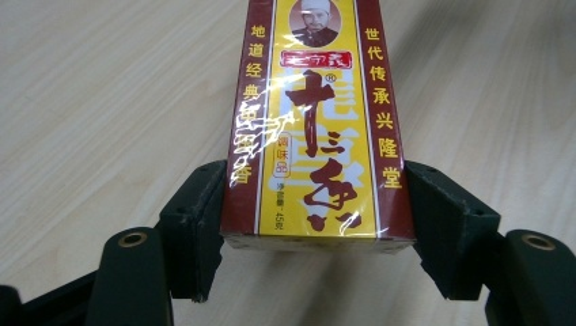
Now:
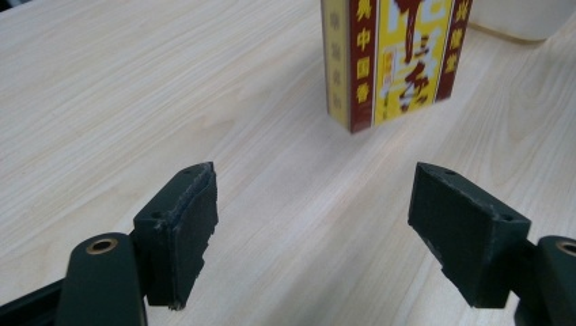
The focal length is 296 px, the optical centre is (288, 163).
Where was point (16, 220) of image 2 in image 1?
[13, 225]
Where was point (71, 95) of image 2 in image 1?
[43, 72]
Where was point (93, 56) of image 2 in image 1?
[58, 21]
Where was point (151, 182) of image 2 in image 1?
[160, 165]
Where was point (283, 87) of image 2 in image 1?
hidden
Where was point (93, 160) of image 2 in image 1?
[86, 147]
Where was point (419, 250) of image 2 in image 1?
hidden
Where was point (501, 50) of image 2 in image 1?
out of view
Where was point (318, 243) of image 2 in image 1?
hidden
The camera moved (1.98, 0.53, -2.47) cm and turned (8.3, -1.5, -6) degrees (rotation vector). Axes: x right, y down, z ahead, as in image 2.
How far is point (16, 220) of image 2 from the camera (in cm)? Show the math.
Same point in image 1: (13, 225)
Lens distortion: small
With the camera's turn undone = (13, 225) rotated by (-8.3, 1.5, 6) degrees = (11, 240)
Shift in y = 240 - 220 = 20 px
Pixels from centre = 240 - 163 = 77 px
Depth = (focal length · move down - pixels from centre · move ahead) / shift = (296 · 0.53 - 77 · (-2.47)) / 20 = (156.88 - (-190.19)) / 20 = 347.07 / 20 = 17.4 cm
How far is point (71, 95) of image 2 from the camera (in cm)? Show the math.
Same point in image 1: (43, 72)
Lens distortion: small
With the camera's turn undone = (43, 72) rotated by (-8.3, 1.5, 6) degrees = (73, 96)
Shift in x = 73 - 71 = 2 px, too small to triangulate
Depth by eye ≈ 24.7 cm
